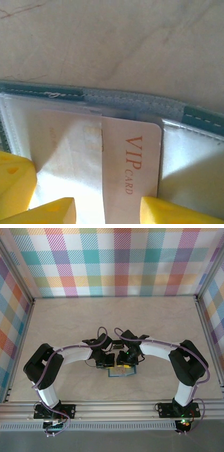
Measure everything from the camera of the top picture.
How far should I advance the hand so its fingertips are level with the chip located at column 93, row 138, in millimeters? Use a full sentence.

The chip located at column 93, row 138 lies ahead of the gripper tips, along the gripper axis, by 10 millimeters.

